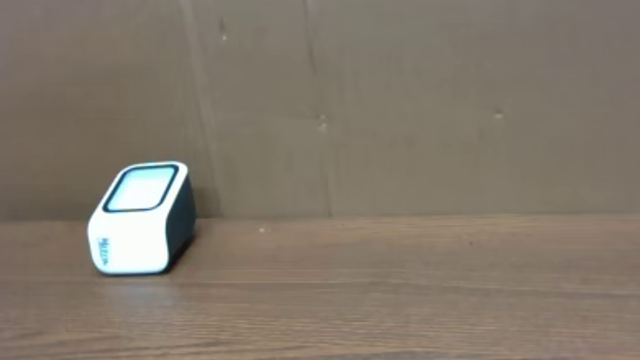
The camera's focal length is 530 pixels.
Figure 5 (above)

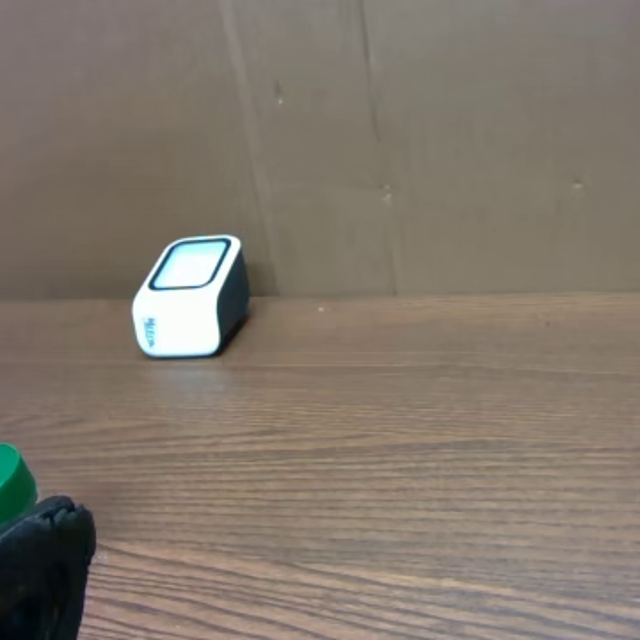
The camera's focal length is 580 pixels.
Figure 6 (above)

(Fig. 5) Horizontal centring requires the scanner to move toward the right.
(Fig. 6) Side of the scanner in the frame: left.
